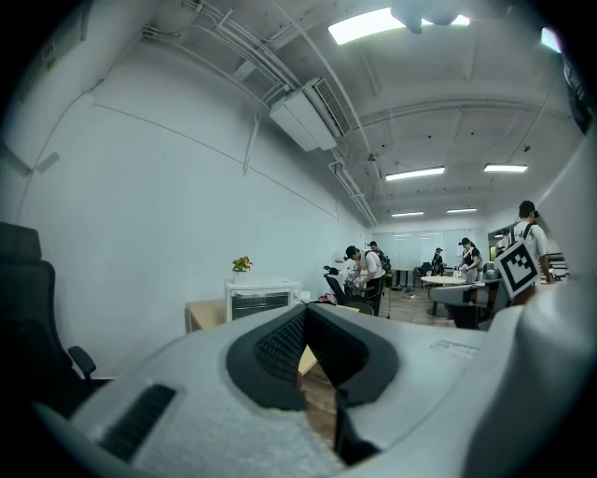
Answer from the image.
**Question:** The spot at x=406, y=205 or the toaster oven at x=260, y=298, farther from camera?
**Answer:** the spot at x=406, y=205

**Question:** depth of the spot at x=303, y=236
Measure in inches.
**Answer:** 86.4 inches

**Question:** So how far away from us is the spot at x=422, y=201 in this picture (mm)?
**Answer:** 4455 millimeters

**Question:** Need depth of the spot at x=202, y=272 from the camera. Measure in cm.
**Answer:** 103.5 centimeters

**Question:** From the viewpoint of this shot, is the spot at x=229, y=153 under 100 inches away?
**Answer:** yes

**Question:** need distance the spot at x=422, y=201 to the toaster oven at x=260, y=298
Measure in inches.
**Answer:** 254.6 inches

